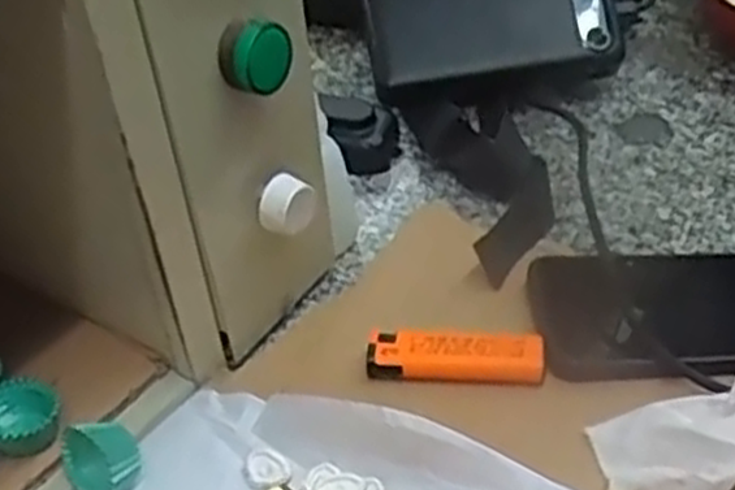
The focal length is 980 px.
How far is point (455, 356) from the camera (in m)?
0.433
